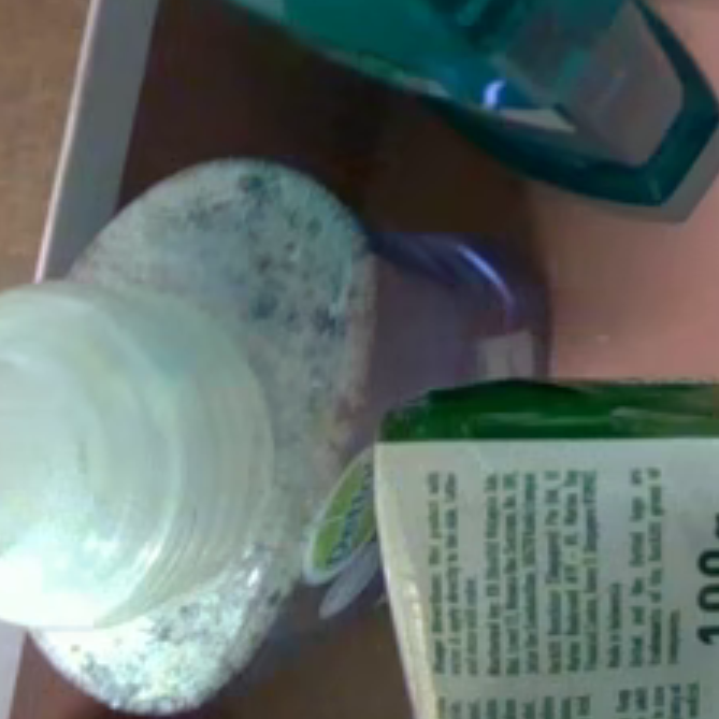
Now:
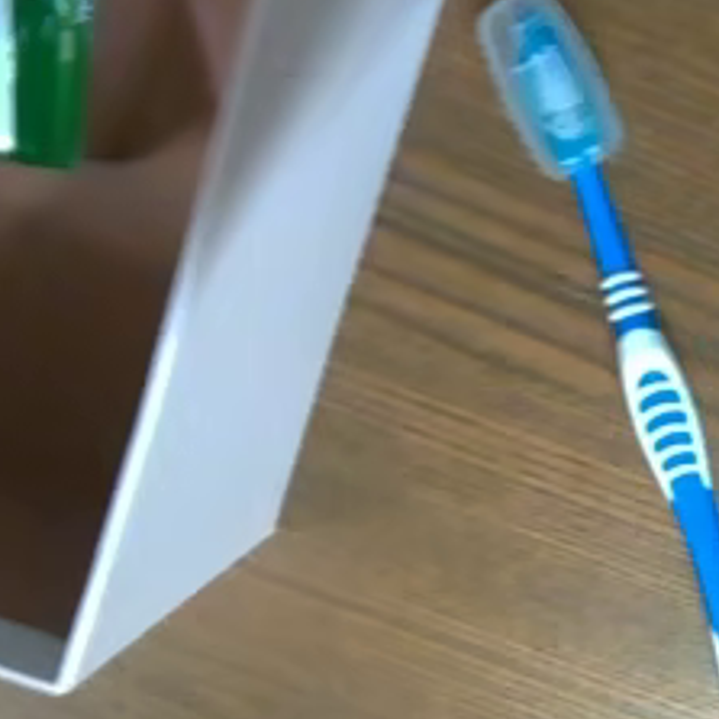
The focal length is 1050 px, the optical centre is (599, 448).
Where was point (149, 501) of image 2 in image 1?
out of view
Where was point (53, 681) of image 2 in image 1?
out of view
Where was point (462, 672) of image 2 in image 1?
out of view
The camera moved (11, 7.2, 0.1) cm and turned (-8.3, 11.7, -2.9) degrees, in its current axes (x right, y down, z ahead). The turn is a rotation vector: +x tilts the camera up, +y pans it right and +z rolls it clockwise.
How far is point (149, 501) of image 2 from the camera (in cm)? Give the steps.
Same point in image 1: out of view, so can't triangulate
Depth ≈ 16.3 cm
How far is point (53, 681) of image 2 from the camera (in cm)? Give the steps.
Same point in image 1: out of view, so can't triangulate
Depth ≈ 16.3 cm
